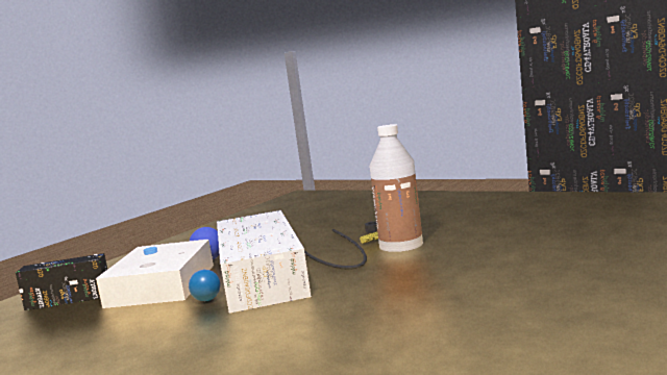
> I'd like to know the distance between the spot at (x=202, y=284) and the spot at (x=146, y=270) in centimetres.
10.1 centimeters.
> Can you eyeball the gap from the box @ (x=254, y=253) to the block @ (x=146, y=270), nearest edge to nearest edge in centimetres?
1.7 centimeters.
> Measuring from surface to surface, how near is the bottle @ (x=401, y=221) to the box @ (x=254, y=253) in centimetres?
13.7 centimeters.
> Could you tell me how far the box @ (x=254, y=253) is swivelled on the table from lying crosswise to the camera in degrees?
78°.
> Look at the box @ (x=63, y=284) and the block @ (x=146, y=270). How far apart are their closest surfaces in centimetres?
1.3 centimeters.
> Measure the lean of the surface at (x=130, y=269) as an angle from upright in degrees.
90°.
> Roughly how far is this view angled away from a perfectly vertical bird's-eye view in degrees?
79°.
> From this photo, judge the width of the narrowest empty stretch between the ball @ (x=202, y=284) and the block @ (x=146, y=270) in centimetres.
1.4 centimeters.
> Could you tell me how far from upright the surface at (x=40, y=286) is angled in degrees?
0°.
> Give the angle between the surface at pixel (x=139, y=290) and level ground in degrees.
90°.
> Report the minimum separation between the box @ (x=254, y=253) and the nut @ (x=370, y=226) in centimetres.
14.3 centimeters.
